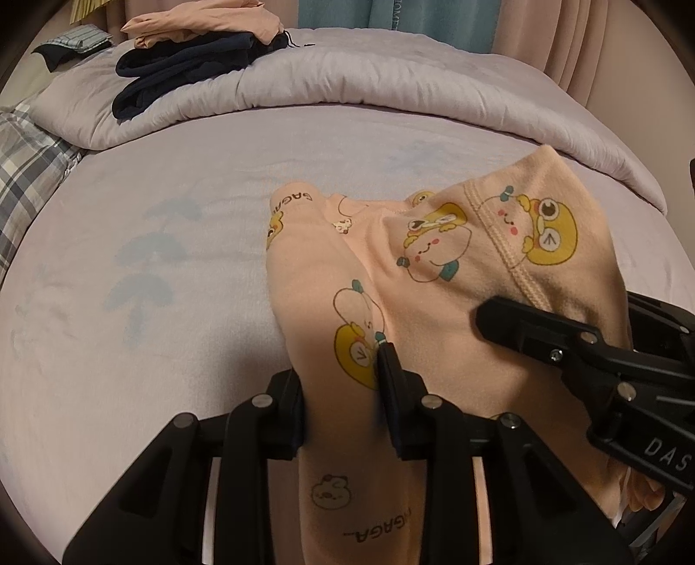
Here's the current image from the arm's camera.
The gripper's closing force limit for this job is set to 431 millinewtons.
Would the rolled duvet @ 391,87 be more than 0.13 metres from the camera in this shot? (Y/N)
Y.
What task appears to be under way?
Folding clothes on a bed
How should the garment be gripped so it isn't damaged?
Gently, without stretching the fabric
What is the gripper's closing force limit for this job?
The closing force limit is 431 millinewtons.
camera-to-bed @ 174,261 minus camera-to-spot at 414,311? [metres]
0.042 metres.
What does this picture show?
Black grippers hold a peach garment with cartoon prints above a pale bed, with a stack of folded clothes further back.
